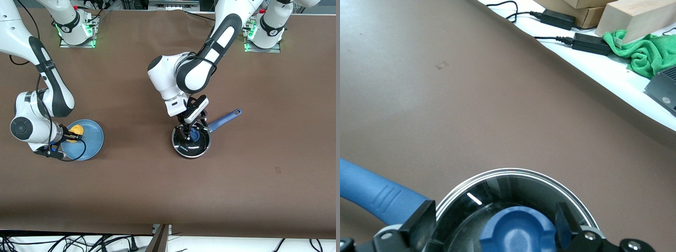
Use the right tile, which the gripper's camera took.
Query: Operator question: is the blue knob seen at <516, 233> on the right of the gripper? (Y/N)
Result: Y
